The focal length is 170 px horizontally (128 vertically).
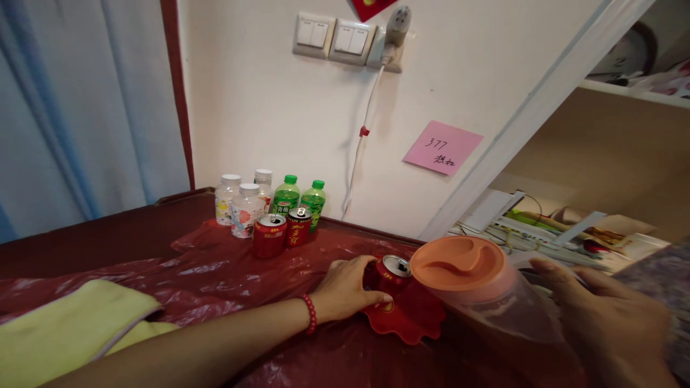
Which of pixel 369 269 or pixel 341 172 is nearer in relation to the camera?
pixel 369 269

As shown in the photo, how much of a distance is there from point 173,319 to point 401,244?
20.38 inches

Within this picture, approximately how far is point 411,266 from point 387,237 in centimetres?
29.0

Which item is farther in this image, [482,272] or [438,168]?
[438,168]

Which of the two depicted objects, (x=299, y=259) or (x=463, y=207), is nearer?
(x=299, y=259)

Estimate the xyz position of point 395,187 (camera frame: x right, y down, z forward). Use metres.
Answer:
(0.167, -0.025, 0.503)

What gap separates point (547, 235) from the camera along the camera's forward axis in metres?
0.639

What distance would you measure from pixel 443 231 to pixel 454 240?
332 mm

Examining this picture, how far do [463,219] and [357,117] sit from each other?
554 millimetres

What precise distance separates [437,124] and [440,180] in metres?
0.191

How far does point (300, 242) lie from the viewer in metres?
0.421

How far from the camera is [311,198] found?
48.3 centimetres

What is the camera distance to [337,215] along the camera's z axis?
58.6cm

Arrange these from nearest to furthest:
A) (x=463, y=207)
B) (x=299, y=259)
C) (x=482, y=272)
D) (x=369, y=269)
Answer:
(x=482, y=272), (x=369, y=269), (x=299, y=259), (x=463, y=207)

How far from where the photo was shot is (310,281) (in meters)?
0.333

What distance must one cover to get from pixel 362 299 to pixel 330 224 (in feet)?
1.091

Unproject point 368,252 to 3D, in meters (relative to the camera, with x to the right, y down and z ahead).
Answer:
(0.079, 0.212, 0.464)

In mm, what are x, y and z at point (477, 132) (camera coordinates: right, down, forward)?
(335, -195, 412)

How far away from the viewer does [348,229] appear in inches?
21.87

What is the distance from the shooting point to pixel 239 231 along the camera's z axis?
1.306 feet

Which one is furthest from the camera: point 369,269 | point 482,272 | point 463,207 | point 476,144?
point 463,207

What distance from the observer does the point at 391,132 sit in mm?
438

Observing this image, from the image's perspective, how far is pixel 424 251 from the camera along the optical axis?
278 millimetres
